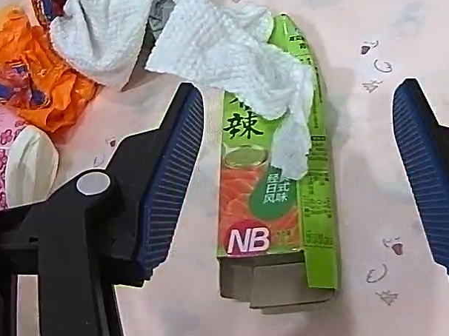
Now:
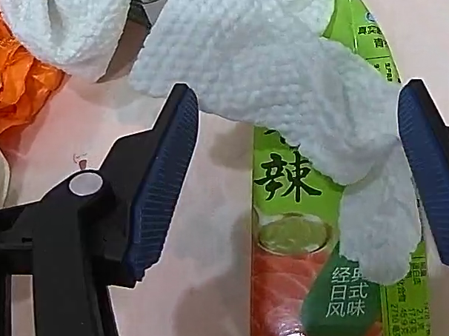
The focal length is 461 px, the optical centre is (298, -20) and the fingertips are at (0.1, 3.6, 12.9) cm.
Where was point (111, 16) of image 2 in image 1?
[133, 38]
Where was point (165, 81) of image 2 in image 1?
[167, 65]
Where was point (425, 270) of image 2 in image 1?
[326, 177]
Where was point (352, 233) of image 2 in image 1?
[278, 151]
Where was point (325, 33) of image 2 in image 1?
[268, 41]
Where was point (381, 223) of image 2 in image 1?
[291, 141]
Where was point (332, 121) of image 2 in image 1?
[262, 83]
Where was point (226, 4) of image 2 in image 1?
[202, 21]
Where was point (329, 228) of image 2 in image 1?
[267, 152]
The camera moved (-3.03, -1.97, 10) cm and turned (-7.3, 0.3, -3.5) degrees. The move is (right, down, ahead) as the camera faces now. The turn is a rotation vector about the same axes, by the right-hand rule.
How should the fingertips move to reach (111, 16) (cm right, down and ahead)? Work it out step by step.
Same point in image 1: (133, 38)
Lens distortion: large, but it has little effect on this depth
Corrected for the turn = (133, 38) rotated by (7.3, -0.3, 3.5) degrees = (130, -31)
Shift in y = -31 - 16 = -47 px
Pixels from centre = -31 - (-20) = -11 px
Depth = (focal length × move down - pixels from centre × move ahead) / shift = (461 × (-1.97) - (-11) × 10) / (-47) = (-908.17 - (-110)) / (-47) = -798.17 / (-47) = 17.0 cm
Right of the camera ≈ -7.3 cm
Down from the camera ≈ 1.4 cm
From the fingertips = (right, down, depth) - fingertips = (-7.3, 1.4, 17.0) - (0.1, 3.6, 12.9) = (-7.4, -2.2, 4.1) cm
Is that point where the fingertips would close? no
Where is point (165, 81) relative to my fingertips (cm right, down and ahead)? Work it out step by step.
Same point in image 1: (167, 65)
Lens distortion: small
Corrected for the turn = (167, 65) rotated by (7.3, -0.3, 3.5) degrees = (163, -3)
Shift in y = -3 - 81 = -84 px
Pixels from centre = -3 - (-20) = 17 px
Depth = (focal length × move down - pixels from centre × move ahead) / shift = (461 × (-1.97) - 17 × 10) / (-84) = (-908.17 - 170) / (-84) = -1078.17 / (-84) = 12.8 cm
Right of the camera ≈ -3.9 cm
Down from the camera ≈ 2.9 cm
From the fingertips = (right, down, depth) - fingertips = (-3.9, 2.9, 12.8) - (0.1, 3.6, 12.9) = (-4.0, -0.7, -0.1) cm
Is that point where the fingertips would close? maybe
